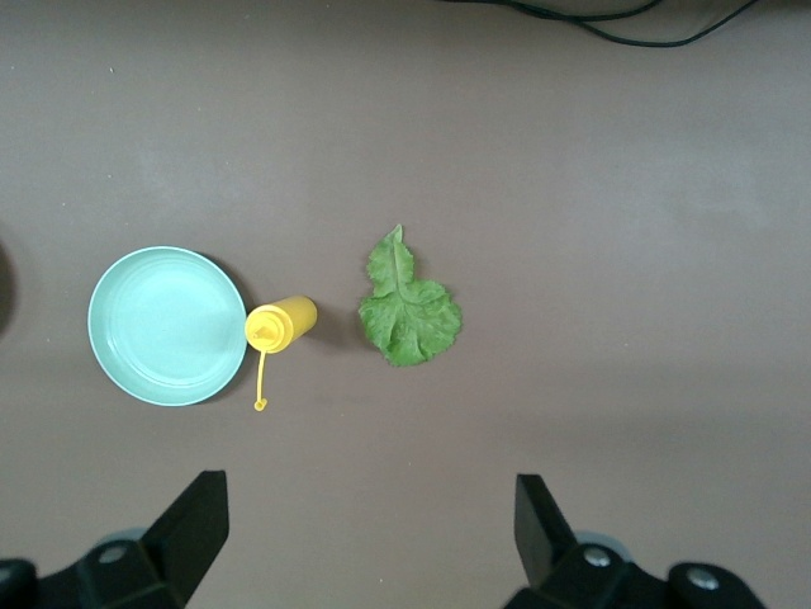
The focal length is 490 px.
What is the projected distance from the fingertips to the yellow squeeze bottle along the approach direction in centimeters? Roughly is fine. Tell me briefly.
It's 31 cm.
fingertips to the lettuce leaf, forward component along the approach axis only in centimeters? Roughly is fine. Tell me briefly.
Approx. 44 cm.
how much to nudge the hand left or right for the yellow squeeze bottle
Answer in centimeters. Roughly is fine. Reply in plain English.
Roughly 11 cm to the left for the yellow squeeze bottle.
So if I just push forward from here, do I pass within 3.4 cm of the lettuce leaf? True or false?
True.
